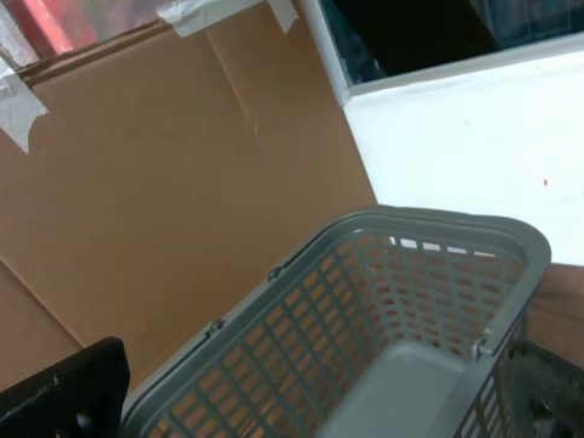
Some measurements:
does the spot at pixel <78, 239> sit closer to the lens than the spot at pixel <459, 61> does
Yes
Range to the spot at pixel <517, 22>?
54.8 centimetres
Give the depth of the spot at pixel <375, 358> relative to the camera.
63.3 centimetres
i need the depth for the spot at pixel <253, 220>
64.3 centimetres
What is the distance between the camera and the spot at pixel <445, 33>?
62.2 centimetres
